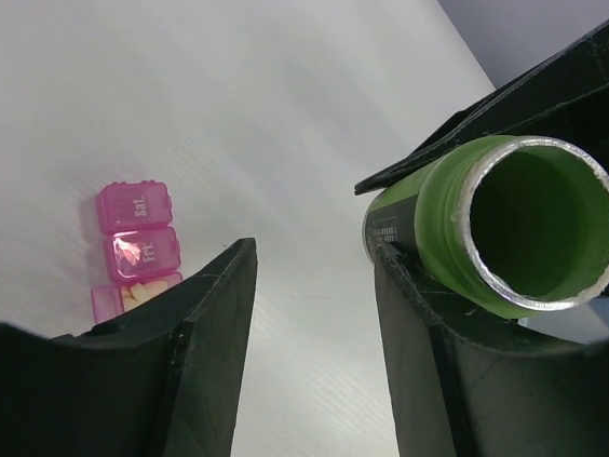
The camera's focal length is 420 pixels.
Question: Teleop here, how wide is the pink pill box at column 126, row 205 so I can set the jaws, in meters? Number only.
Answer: 0.028

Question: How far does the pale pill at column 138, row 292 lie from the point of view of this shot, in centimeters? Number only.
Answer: 24.5

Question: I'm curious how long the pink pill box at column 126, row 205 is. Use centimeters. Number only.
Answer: 4.1

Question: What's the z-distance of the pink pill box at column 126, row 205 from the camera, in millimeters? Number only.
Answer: 248

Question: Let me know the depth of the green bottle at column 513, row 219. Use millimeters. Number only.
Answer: 139

